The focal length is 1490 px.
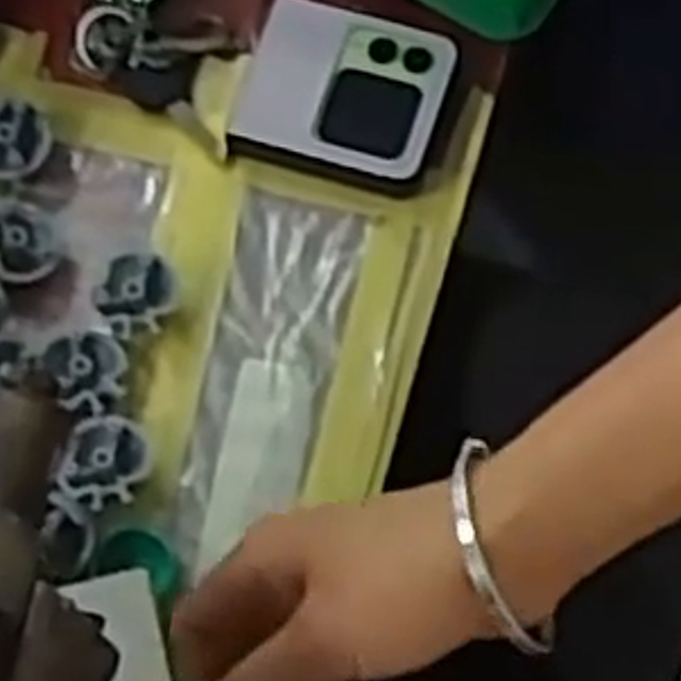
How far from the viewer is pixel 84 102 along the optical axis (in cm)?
69.4

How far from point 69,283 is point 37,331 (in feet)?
0.09

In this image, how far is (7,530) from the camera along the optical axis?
1.203 ft

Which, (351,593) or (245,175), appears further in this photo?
(245,175)

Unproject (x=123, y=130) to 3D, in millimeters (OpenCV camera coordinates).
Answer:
(-100, -97, 692)

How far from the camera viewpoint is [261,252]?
2.168 feet

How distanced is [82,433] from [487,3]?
26.2 centimetres

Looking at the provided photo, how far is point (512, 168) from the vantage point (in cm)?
114.3

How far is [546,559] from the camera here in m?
0.41

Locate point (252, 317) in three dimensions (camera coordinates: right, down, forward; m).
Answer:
(-0.038, -0.010, 0.650)

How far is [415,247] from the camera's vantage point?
660 millimetres

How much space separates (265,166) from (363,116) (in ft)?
0.16

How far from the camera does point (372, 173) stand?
661 millimetres

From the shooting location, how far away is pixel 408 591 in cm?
42.0

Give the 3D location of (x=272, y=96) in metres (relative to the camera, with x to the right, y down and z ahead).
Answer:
(-0.030, -0.110, 0.670)

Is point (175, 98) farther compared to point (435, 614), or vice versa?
point (175, 98)

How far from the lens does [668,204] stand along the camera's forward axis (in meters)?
1.14

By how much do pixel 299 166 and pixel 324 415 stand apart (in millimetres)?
114

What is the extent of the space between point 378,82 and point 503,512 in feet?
1.01

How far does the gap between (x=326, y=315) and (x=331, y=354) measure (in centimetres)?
1.7

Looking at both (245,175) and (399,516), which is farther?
(245,175)
